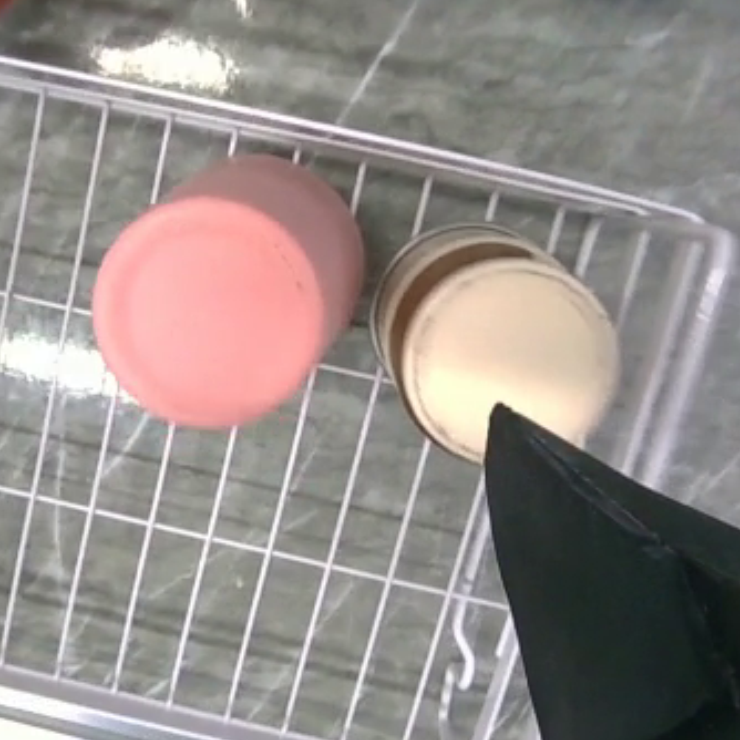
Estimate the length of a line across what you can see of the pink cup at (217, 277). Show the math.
Actual span: about 5.7 cm
Opposite edges: (151, 211), (309, 370)
Span in the image = sqrt((309 - 151)^2 + (370 - 211)^2) = 224 px
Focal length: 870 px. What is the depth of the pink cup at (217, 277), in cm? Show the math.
Distance = focal length * actual span / span in the image = 870 * 5.7 / 224 = 22.1 cm
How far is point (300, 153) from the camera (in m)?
0.39
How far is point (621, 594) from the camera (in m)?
0.09
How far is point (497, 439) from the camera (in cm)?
14.1
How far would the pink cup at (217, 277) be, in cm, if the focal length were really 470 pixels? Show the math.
Distance = focal length * actual span / span in the image = 470 * 5.7 / 224 = 12.0 cm
